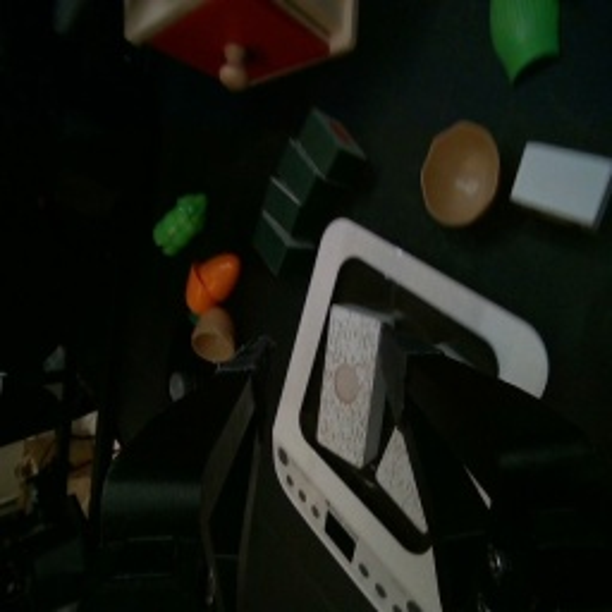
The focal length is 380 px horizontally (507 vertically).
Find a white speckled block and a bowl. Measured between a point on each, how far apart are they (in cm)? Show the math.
White speckled block: at (352, 412), depth ≈ 23.4 cm
Bowl: at (460, 175), depth ≈ 22.7 cm
Difference across the image ≈ 12.7 cm
Depth difference = 23.4 - 22.7 = 0.7 cm
Distance = √(difference across the image² + depth difference²) = √(12.7² + 0.7²) = 12.7 cm
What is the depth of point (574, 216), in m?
0.172
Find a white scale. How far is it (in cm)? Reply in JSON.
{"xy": [395, 579], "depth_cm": 24.6}
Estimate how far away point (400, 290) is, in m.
0.235
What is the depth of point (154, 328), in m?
0.492
